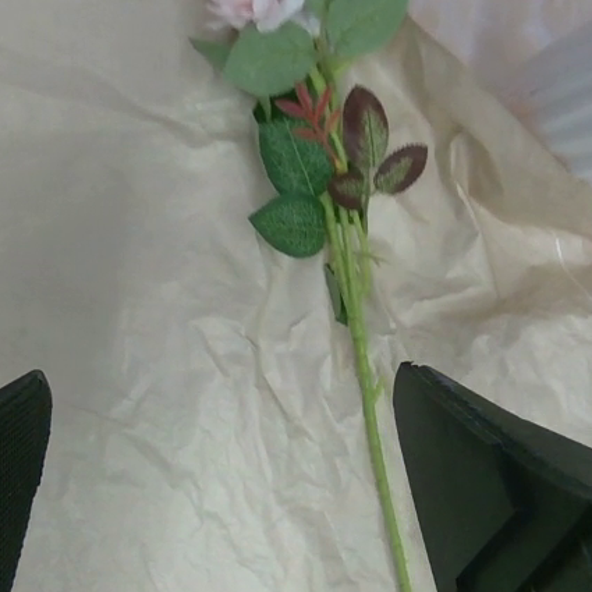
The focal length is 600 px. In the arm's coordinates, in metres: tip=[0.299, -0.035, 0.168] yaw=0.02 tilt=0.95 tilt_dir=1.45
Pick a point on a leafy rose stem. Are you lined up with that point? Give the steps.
Leafy rose stem: pixel (344, 226)
Where the gripper would land if lowered vertically: (172, 362)
Error right in the image ≈ 0.081 m
Error up in the image ≈ 0.065 m
Image right, in the arm's axes = (cos(yaw), sin(yaw)) = (cos(0.02), sin(0.02)) = (1.000, 0.020)
Image up, in the arm's axes = (-sin(yaw), cos(yaw)) = (-0.020, 1.000)
Move = error right × image right + error up × image up = 0.081 × (1.000, 0.020) + 0.065 × (-0.020, 1.000) = (0.080, 0.067) m
New position = tip + move = (0.299, -0.035) + (0.080, 0.067) = (0.379, 0.032) m
Distance to move = √(0.080² + 0.067²) = 0.104 m
Lined up (within 0.02 m)? 0.104 ≥ 0.02, so no
